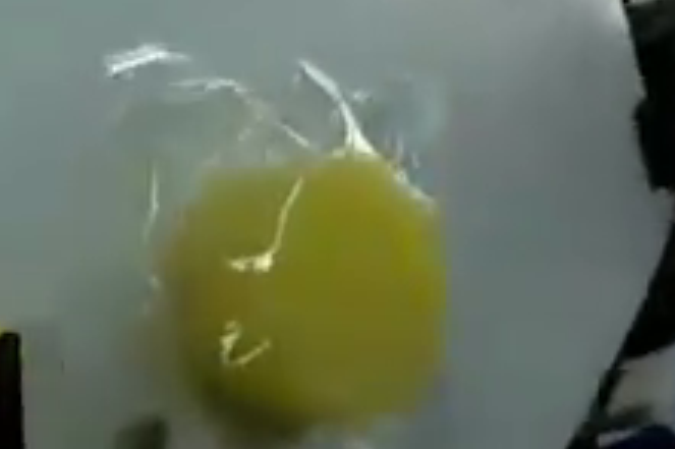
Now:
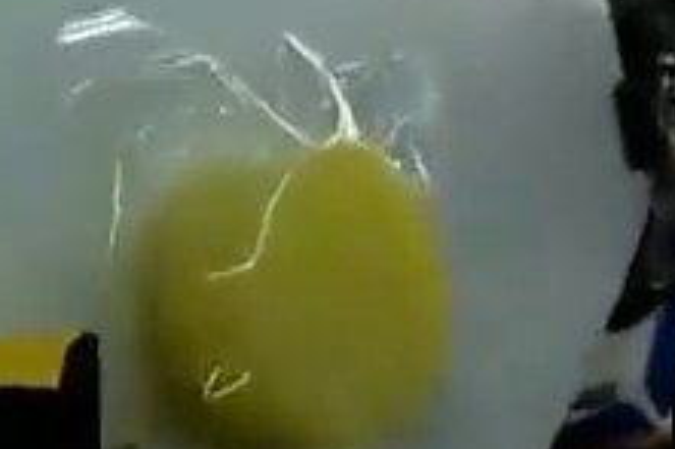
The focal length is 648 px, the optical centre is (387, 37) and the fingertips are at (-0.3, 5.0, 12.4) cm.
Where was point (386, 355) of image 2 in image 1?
[385, 336]
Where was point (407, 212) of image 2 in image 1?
[408, 213]
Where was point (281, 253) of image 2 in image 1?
[294, 246]
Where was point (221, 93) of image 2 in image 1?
[244, 113]
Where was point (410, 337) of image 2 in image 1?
[409, 322]
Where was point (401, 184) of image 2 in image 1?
[403, 189]
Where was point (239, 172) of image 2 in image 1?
[257, 178]
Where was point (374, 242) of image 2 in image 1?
[376, 239]
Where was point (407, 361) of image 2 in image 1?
[405, 343]
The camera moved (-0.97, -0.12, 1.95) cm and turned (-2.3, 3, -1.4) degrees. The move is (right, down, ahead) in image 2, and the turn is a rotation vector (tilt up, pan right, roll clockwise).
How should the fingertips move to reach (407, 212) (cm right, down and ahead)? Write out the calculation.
In image 1: (408, 213)
Lens distortion: small
Without the rotation = (408, 213) rotated by (2.3, -3, 1.4) degrees = (370, 185)
Disparity in x = 370 - 407 = -37 px
Pixels from centre = 370 - 387 = -17 px
Depth = (focal length * move right - pixels from centre * move ahead) / disparity = (648 * (-0.97) - (-17) * 1.95) / (-37) = (-628.56 - (-33.15)) / (-37) = -595.41 / (-37) = 16.1 cm
Right of the camera ≈ 0.5 cm
Down from the camera ≈ 4.5 cm
From the fingertips = (right, down, depth) - fingertips = (0.5, 4.5, 16.1) - (-0.3, 5.0, 12.4) = (0.8, -0.5, 3.7) cm
Between the fingers? no
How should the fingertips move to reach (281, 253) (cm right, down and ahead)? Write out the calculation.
In image 1: (294, 246)
Lens distortion: small
Without the rotation = (294, 246) rotated by (2.3, -3, 1.4) degrees = (256, 217)
Disparity in y = 217 - 253 = -36 px
Pixels from centre = 217 - 37 = 180 px
Depth = (focal length * move down - pixels from centre * move ahead) / disparity = (648 * (-0.12) - 180 * 1.95) / (-36) = (-77.76 - 351) / (-36) = -428.76 / (-36) = 11.9 cm
Right of the camera ≈ -2.1 cm
Down from the camera ≈ 4.2 cm
From the fingertips = (right, down, depth) - fingertips = (-2.1, 4.2, 11.9) - (-0.3, 5.0, 12.4) = (-1.8, -0.8, -0.5) cm
Between the fingers? yes
